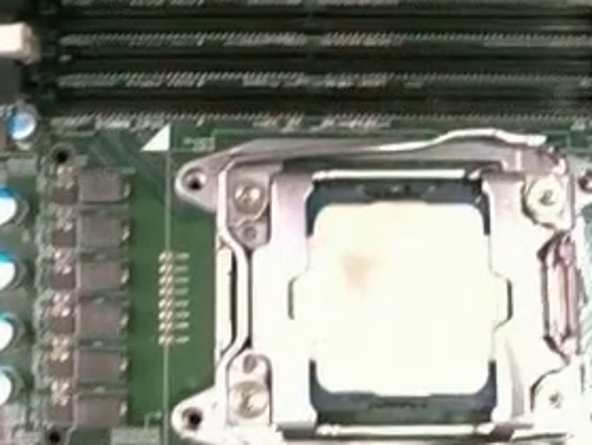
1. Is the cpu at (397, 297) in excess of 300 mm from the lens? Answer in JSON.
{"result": false}
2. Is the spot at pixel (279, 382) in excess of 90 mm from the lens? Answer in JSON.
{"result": true}
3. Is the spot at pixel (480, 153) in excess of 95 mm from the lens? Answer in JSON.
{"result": true}
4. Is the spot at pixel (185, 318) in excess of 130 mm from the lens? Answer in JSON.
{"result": true}
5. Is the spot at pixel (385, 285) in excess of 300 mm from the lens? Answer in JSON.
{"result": false}
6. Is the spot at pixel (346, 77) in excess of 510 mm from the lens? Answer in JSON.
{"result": false}
